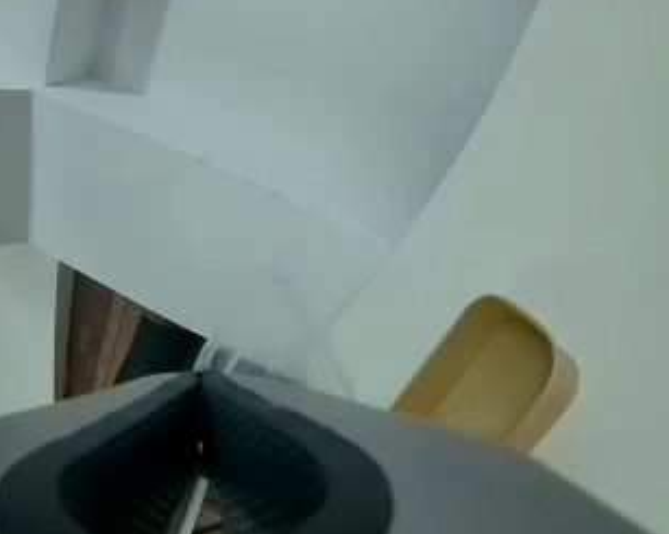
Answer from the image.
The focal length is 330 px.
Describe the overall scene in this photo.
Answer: A gripper with dark, textured fingers reaches in from the bottom of a tilted view of a plain white surface and pale walls. A yellowish-tan, rounded rectangular container sits on the white surface to the right, and something clear and blurry is by the gripper's tips. At the left, an opening shows brown, wood-like surfaces and a dark object.
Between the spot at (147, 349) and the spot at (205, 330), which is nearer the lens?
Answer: spot at (205, 330)
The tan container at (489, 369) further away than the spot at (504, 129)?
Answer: Nope.
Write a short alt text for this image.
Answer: A dark-fingered gripper near a tan open container on a white surface, with pale walls behind.
